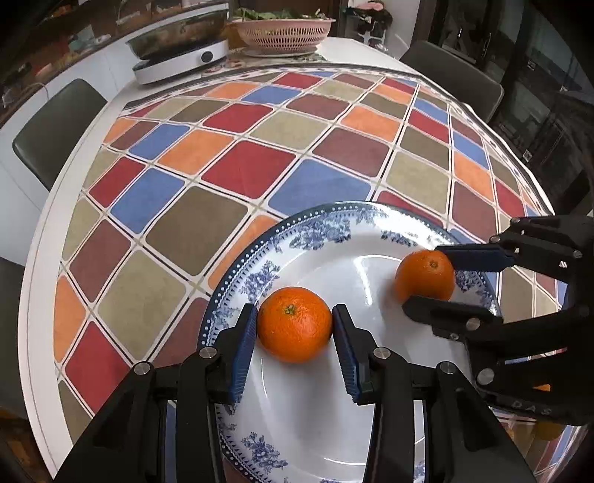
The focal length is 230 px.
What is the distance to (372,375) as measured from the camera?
69 millimetres

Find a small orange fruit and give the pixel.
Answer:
(548, 431)

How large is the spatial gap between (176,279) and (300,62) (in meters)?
0.49

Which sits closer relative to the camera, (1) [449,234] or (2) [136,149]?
(1) [449,234]

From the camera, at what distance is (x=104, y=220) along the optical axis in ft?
0.56

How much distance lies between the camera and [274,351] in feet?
0.33

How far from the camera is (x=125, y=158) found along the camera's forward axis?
0.707 feet

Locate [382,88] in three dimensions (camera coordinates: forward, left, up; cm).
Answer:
(31.4, -16.1, 29.9)

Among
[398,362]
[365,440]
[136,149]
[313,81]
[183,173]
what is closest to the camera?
[398,362]

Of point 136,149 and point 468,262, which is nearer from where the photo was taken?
point 468,262

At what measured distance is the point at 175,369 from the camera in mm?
67

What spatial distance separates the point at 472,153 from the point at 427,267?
27.7cm

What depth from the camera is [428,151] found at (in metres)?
0.22

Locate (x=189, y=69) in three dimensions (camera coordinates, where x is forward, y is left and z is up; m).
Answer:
(0.326, 0.222, 0.385)

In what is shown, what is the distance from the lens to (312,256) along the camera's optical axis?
14.9 cm

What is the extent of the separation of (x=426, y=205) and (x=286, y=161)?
13.7cm

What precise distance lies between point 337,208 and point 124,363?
19.4 centimetres

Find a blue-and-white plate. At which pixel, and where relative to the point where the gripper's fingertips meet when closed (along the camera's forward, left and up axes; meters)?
(319, 230), offset (0.023, -0.017, 0.049)

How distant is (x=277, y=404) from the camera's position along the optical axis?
0.360 ft

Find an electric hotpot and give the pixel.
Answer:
(182, 51)
